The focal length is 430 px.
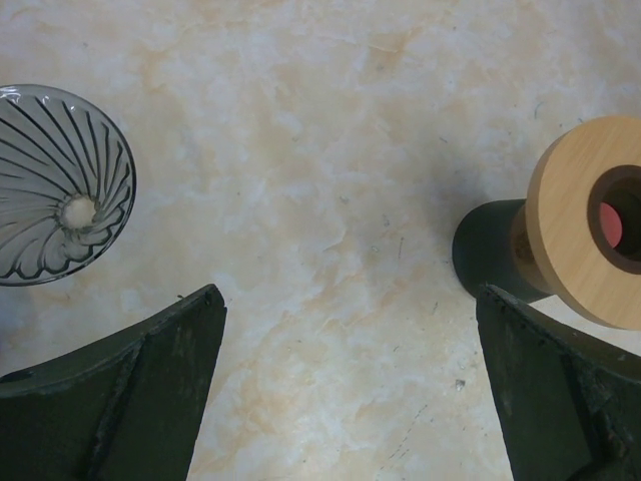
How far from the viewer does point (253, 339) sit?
325 millimetres

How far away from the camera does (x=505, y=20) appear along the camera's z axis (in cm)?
40.0

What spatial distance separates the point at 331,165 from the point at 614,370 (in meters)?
0.29

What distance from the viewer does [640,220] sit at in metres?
0.24

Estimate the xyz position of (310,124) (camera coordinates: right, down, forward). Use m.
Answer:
(-0.007, -0.095, 0.356)

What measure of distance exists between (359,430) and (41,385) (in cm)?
29.4

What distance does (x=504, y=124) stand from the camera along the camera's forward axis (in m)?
0.38

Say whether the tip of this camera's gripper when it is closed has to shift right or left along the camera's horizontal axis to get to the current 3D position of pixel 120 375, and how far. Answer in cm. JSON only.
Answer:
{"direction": "left", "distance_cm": 4.8}

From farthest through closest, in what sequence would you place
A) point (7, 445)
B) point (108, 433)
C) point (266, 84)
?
point (266, 84), point (108, 433), point (7, 445)

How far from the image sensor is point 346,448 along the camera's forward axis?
12.75 inches

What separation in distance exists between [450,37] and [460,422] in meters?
0.34

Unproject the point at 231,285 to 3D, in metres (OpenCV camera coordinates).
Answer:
(-0.066, 0.033, 0.329)

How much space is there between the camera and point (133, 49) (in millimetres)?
343

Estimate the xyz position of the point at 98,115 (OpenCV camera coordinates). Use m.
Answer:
(-0.123, -0.070, 0.248)

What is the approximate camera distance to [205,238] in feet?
1.08

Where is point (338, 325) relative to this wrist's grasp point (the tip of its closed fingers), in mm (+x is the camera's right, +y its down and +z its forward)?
(4, 46, 187)

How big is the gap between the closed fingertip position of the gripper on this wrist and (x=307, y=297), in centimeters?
18.9

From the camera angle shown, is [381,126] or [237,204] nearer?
[237,204]

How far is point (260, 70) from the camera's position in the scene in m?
0.36

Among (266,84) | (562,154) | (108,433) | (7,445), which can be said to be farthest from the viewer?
(266,84)

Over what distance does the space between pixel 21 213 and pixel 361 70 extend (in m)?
0.27

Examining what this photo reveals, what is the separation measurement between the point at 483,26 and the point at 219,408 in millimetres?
401

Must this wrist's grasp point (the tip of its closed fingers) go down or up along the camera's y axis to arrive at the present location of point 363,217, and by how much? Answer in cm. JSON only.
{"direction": "up", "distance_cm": 3.8}

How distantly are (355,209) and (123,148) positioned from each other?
0.17 metres

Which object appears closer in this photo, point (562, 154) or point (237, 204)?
point (562, 154)

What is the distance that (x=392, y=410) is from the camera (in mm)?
333

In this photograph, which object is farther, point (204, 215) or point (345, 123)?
point (345, 123)
